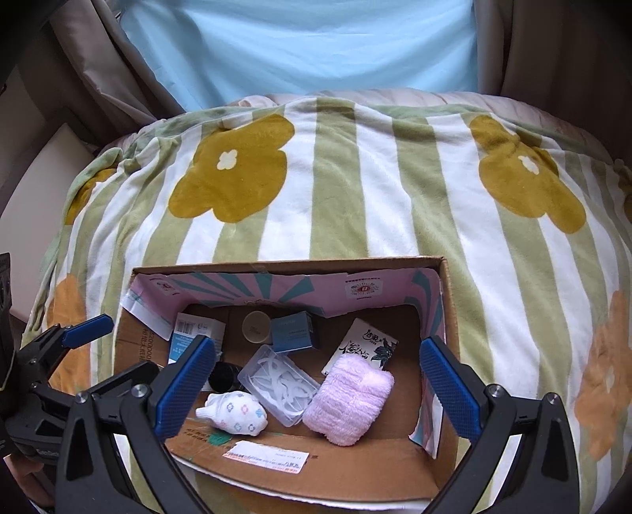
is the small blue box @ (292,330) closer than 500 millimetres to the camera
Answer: Yes
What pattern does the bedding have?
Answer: Green and white stripes with big flowers
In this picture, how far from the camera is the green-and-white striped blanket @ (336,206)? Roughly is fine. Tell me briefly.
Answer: 284 millimetres from the camera.
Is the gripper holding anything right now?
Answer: No, nothing
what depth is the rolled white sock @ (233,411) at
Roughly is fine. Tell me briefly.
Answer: That's 159 millimetres.
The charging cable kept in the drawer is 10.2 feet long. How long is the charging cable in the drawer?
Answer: 10.2 feet
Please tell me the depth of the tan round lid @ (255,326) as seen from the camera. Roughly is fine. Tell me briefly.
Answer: Around 219 millimetres.
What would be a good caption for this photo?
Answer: A cardboard box of small household items sits on a bed in front of robot grippers.
